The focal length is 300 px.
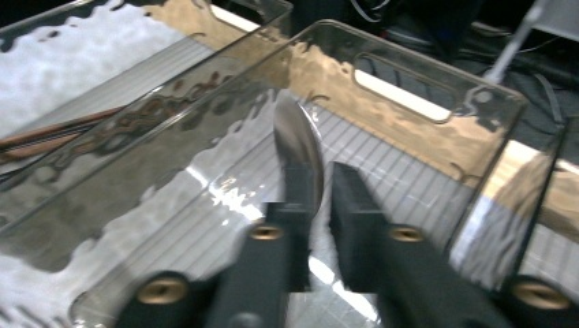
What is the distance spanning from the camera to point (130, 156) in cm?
16.8

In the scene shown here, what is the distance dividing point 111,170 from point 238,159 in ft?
0.320

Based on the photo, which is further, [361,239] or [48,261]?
[48,261]

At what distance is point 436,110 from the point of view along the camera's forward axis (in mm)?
215

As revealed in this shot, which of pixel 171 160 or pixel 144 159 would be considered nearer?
pixel 144 159

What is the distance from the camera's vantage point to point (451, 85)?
0.645 ft

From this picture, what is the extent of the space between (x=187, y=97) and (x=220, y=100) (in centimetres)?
2.4

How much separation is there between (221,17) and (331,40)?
14.0 cm

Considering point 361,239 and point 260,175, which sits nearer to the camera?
point 361,239

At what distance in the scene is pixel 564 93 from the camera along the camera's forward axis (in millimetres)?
1259

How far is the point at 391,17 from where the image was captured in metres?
1.481

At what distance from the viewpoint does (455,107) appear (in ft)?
0.668

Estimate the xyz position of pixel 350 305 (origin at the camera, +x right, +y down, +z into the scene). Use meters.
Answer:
(0.036, 0.081, 0.172)

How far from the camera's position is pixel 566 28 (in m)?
1.076

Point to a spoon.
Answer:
[297,140]

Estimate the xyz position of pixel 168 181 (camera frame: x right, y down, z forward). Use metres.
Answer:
(-0.083, 0.011, 0.205)

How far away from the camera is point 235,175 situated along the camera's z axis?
0.766 feet

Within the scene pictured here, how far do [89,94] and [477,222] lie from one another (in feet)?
1.170
